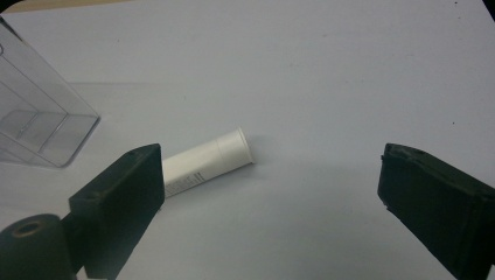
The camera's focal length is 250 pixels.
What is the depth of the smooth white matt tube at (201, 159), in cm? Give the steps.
Actual span ≈ 2.4 cm
Edge pixels: (196, 146), (210, 179)
Span in the image = √((210 − 196)² + (179 − 146)²) = 36 px
Depth = focal length × actual span / span in the image = 250 × 2.4 / 36 = 16.7 cm
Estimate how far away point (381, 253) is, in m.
0.134
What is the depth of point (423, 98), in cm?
18.5
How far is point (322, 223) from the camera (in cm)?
14.8
